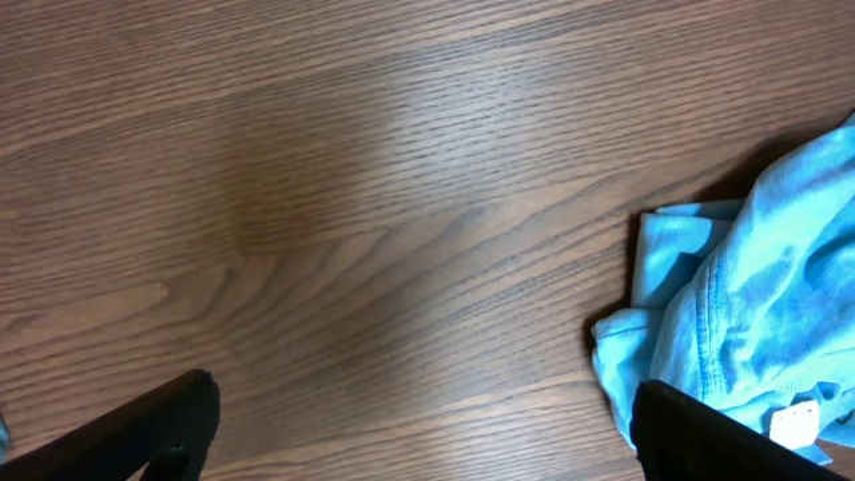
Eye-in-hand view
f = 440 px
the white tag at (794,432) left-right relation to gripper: Right.
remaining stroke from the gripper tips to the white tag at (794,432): 12.2 centimeters.
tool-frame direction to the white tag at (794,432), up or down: Down.
